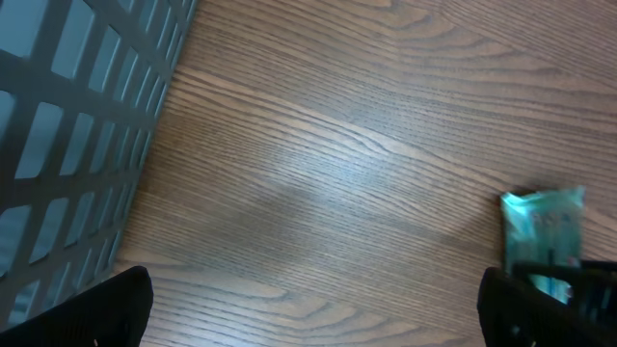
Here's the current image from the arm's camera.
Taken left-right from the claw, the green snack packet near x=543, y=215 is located 21.2 centimeters right.
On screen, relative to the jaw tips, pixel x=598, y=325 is lower.
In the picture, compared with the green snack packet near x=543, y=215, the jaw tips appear lower.
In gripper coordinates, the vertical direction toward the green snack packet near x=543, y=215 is down.
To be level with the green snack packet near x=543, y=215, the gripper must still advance 16.6 centimeters.
